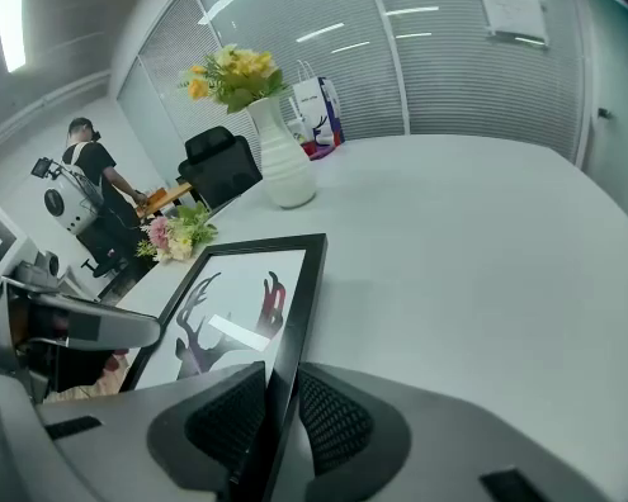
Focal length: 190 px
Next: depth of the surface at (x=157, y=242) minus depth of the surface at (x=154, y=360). 0.198 meters.
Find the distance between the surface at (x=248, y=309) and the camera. 0.132 meters.
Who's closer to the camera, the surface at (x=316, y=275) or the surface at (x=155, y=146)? The surface at (x=316, y=275).
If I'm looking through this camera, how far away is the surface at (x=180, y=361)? 0.110 meters.
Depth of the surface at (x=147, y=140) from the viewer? 1.996 meters.
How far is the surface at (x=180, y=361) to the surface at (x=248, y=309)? 0.070 meters.
